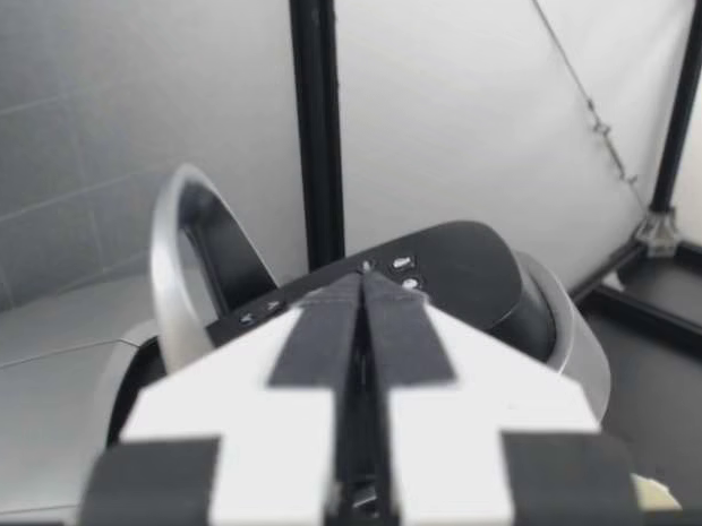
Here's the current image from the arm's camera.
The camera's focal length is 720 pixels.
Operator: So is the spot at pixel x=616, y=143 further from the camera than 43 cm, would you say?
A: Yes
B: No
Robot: A
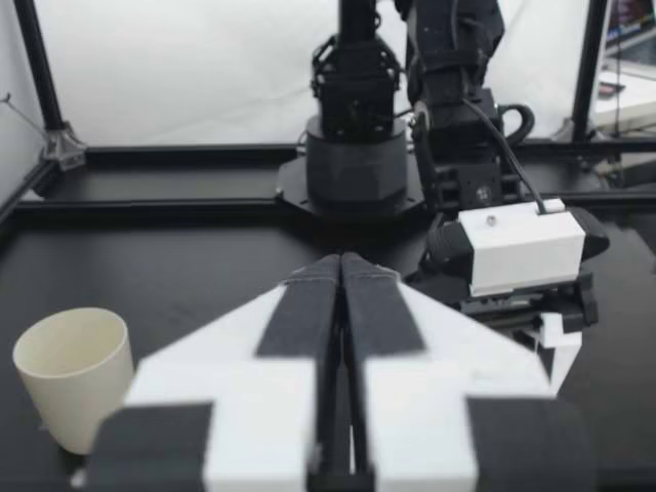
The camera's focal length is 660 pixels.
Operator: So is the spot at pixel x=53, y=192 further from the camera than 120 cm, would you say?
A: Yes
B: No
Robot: B
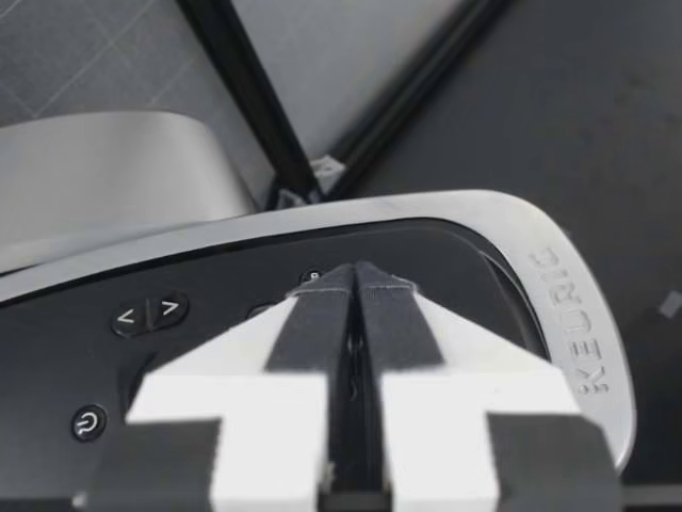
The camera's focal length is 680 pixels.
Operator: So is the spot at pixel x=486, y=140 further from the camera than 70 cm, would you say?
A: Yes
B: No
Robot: B
